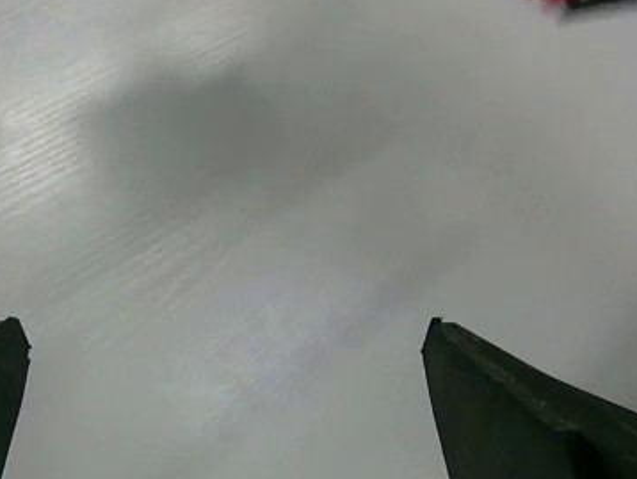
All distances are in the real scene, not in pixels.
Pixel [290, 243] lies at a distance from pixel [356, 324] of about 2.5 inches.
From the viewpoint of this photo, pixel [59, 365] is 11.7 inches away.
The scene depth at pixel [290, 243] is 14.4 inches.
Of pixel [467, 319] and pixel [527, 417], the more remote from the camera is pixel [467, 319].
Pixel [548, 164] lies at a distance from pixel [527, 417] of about 15.9 inches.
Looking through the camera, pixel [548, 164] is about 18.8 inches away.
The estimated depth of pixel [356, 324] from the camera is 15.3 inches.
